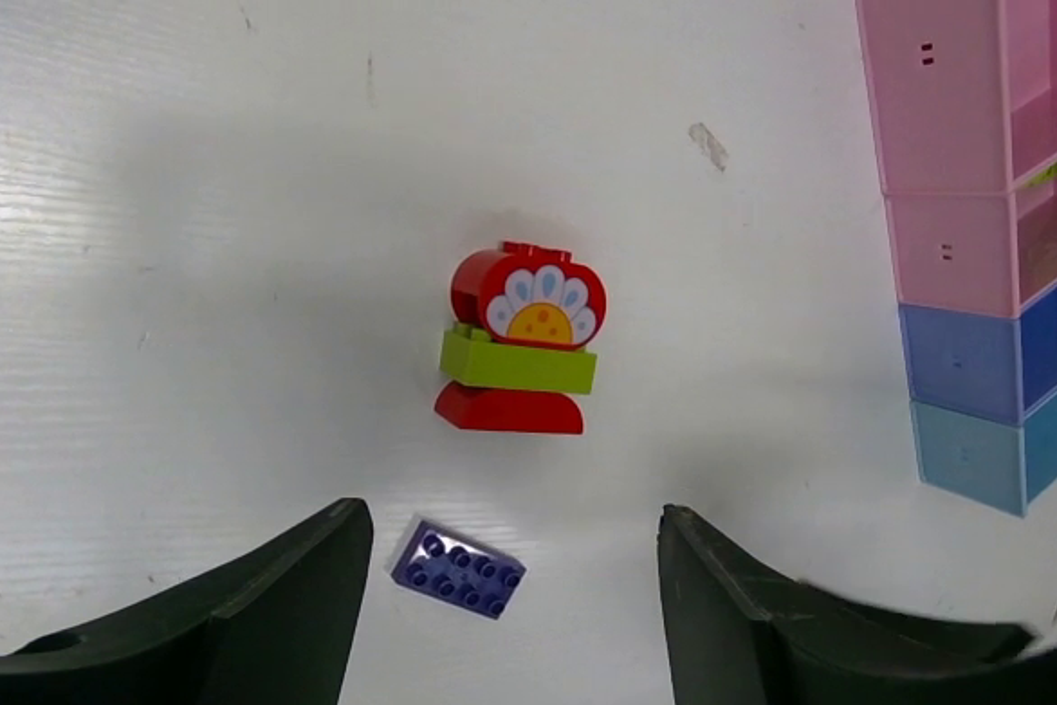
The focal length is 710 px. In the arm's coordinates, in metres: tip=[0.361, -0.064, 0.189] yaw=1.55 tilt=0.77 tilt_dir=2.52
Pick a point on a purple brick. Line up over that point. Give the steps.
Purple brick: at (448, 567)
Where the gripper would land: (319, 380)
Gap right in the image ≈ 0.053 m
Gap up in the image ≈ -0.096 m
Image right, in the arm's axes = (cos(yaw), sin(yaw)) = (cos(1.55), sin(1.55)) = (0.021, 1.000)
Image up, in the arm's axes = (-sin(yaw), cos(yaw)) = (-1.000, 0.021)
Move = gap right × image right + gap up × image up = 0.053 × (0.021, 1.000) + (-0.096) × (-1.000, 0.021) = (0.097, 0.051) m
Goal = tip + move = (0.361, -0.064) + (0.097, 0.051) = (0.458, -0.013) m
Distance to move = √(0.097² + 0.051²) = 0.110 m
Lined up before moving (within 0.02 m)? 0.110 ≥ 0.02, so no
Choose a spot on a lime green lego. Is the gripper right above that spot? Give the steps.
Lime green lego: at (480, 361)
Where the gripper would land: (319, 380)
Gap right in the image ≈ 0.060 m
Gap up in the image ≈ 0.008 m
Image right, in the arm's axes = (cos(yaw), sin(yaw)) = (cos(1.55), sin(1.55)) = (0.021, 1.000)
Image up, in the arm's axes = (-sin(yaw), cos(yaw)) = (-1.000, 0.021)
Move = gap right × image right + gap up × image up = 0.060 × (0.021, 1.000) + 0.008 × (-1.000, 0.021) = (-0.007, 0.060) m
Goal = tip + move = (0.361, -0.064) + (-0.007, 0.060) = (0.354, -0.004) m
Distance to move = √((-0.007)² + 0.060²) = 0.060 m
Lined up (within 0.02 m)? 0.060 ≥ 0.02, so no
